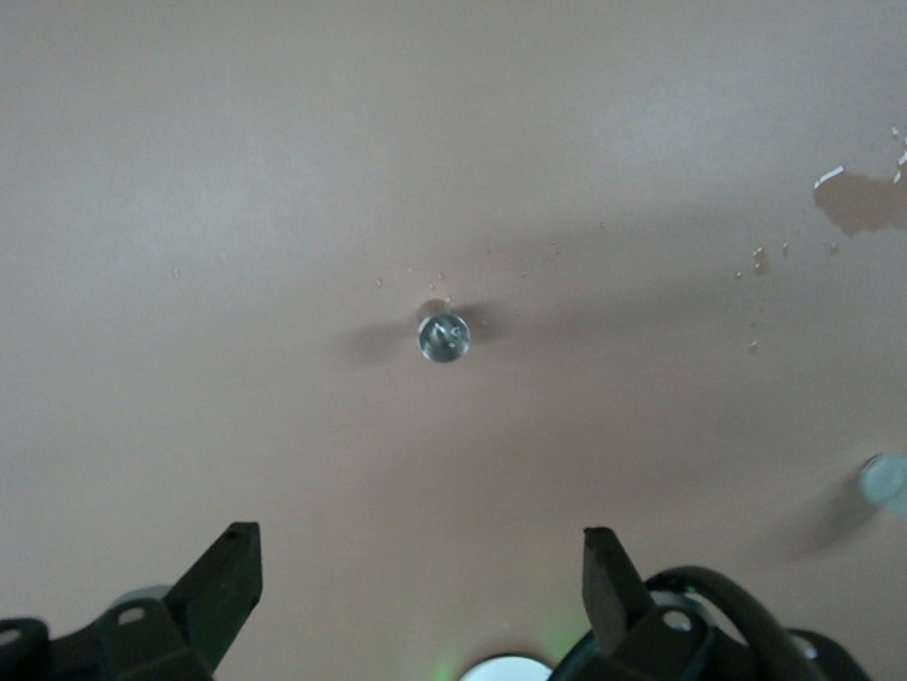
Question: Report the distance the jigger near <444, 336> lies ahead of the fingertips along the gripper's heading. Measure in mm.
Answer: 353 millimeters

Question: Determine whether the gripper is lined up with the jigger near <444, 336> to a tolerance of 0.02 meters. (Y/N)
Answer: N

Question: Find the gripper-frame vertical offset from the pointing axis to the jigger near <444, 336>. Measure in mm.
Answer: up by 40 millimeters

